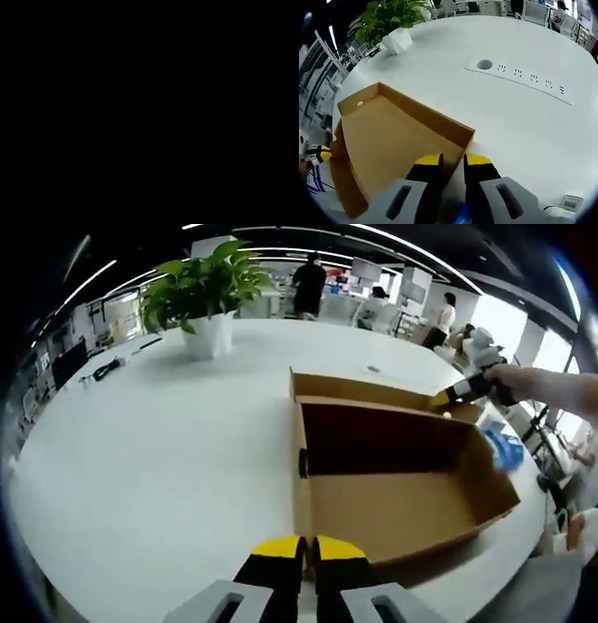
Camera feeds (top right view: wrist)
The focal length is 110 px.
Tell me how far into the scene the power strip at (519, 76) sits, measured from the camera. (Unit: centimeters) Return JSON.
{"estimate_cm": 19.9}
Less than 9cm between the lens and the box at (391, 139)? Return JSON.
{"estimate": false}
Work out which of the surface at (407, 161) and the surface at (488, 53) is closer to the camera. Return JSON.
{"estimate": "surface at (407, 161)"}
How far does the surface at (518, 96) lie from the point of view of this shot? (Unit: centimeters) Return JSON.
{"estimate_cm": 17.9}
